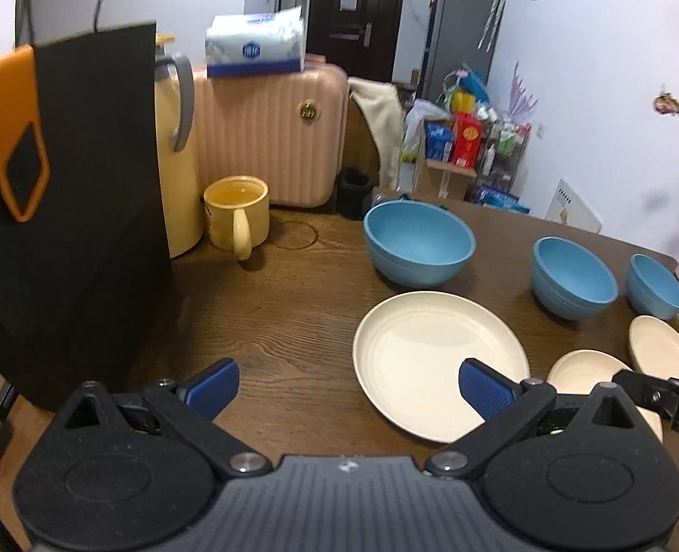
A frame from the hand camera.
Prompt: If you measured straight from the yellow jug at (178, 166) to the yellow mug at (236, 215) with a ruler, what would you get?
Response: ~103 millimeters

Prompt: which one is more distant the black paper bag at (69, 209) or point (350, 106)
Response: Point (350, 106)

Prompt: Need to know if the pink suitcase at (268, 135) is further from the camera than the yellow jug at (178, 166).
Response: Yes

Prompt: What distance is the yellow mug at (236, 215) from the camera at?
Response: ~439 millimeters

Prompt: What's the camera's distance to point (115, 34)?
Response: ~196 millimeters

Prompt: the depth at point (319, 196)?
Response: ~558 millimeters

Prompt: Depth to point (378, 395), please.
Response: ~322 millimeters

